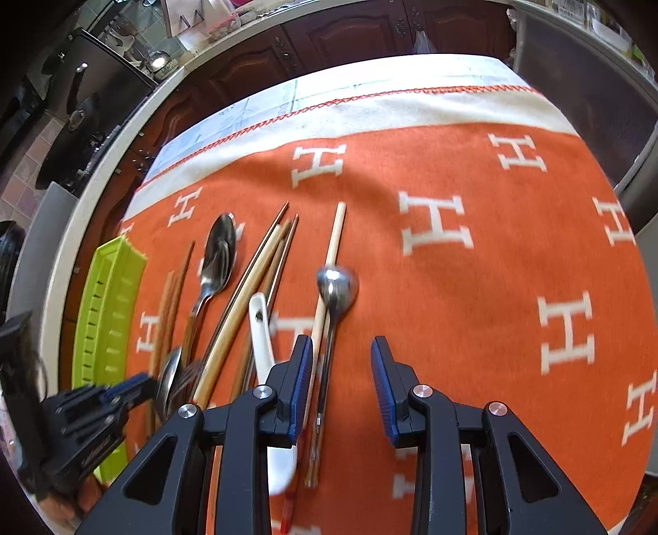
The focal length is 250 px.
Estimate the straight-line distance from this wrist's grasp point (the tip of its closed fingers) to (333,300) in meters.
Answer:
0.030

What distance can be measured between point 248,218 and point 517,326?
0.201m

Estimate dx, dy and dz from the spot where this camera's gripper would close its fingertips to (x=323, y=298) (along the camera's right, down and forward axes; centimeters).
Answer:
(-1.0, -2.9, 1.4)

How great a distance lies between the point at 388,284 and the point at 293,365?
0.071 meters

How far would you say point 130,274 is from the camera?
0.213m

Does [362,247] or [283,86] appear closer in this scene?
[362,247]

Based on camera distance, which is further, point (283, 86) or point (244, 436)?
point (283, 86)

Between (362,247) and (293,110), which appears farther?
(293,110)

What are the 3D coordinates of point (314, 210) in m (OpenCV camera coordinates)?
(-0.018, -0.052, 0.173)

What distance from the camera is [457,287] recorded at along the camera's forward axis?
0.415 ft

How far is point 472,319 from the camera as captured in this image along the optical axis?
119 mm

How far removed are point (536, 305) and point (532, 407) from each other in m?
0.055

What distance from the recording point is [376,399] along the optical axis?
0.401ft

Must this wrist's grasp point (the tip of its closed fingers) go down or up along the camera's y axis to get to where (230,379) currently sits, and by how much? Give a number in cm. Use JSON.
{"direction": "down", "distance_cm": 2.7}

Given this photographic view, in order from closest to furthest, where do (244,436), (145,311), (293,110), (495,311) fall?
(244,436) → (495,311) → (145,311) → (293,110)

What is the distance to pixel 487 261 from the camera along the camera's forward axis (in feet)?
0.410

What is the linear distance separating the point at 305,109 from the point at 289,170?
10.5cm

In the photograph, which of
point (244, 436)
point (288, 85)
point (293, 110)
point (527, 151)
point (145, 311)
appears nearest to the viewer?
point (244, 436)

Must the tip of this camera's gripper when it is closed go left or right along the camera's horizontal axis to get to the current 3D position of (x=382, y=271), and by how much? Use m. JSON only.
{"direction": "right", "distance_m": 0.023}

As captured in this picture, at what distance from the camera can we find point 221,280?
170 mm

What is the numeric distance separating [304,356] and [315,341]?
39 millimetres

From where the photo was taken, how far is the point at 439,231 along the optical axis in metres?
0.140

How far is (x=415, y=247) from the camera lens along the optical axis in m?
0.142

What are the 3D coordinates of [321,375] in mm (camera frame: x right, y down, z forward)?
(-10, 51, 135)

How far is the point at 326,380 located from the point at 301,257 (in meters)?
0.079

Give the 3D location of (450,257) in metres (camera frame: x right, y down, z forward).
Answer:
(0.062, -0.015, 0.132)

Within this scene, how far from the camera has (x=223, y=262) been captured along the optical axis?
170 mm
